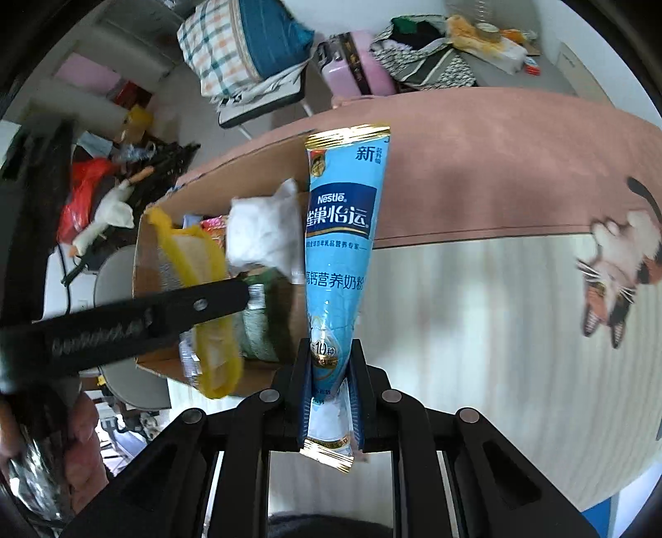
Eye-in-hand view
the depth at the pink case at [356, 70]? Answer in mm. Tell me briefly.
Close to 650 millimeters.

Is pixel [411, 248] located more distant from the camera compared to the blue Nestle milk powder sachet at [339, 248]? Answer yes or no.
Yes

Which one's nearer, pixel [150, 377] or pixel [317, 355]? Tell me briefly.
Pixel [317, 355], I think.

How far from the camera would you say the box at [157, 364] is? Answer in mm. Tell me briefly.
It's about 315 millimeters away.

